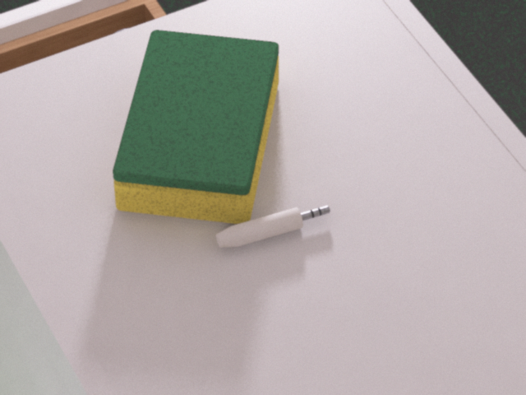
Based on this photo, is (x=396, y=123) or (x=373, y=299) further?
(x=396, y=123)

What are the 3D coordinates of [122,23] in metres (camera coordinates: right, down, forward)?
(-0.091, -0.113, 1.230)

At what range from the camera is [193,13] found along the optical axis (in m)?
0.91

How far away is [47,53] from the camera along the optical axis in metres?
1.22

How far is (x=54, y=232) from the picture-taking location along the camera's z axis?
2.693ft

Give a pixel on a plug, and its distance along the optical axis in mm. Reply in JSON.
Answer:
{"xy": [266, 226], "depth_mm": 812}

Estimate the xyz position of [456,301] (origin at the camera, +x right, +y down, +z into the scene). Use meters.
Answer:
(0.081, 0.044, 0.794)

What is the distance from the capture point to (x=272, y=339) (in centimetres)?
78.1

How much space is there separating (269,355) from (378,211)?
92mm

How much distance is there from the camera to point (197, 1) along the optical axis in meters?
2.86

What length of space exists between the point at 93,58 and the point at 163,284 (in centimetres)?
14.2

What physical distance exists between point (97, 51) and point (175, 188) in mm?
116

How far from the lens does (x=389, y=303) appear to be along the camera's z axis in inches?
31.26

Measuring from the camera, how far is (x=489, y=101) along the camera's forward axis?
2.862 ft

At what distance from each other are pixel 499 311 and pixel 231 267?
115 mm

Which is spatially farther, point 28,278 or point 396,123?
point 396,123

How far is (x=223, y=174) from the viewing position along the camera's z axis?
2.651 feet
